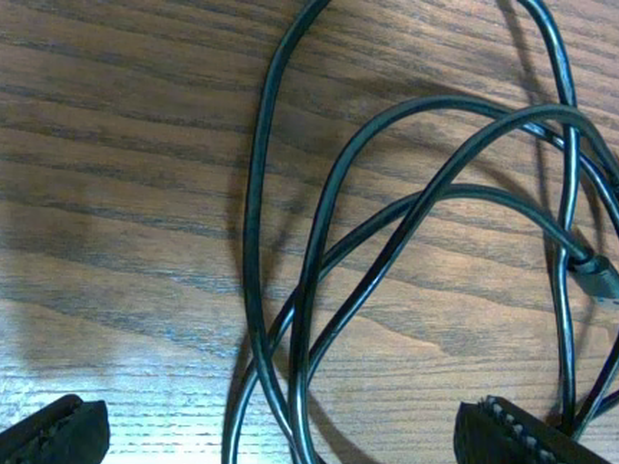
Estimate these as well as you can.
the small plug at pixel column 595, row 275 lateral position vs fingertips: right: 11.8 cm
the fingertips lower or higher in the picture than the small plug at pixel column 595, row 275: lower
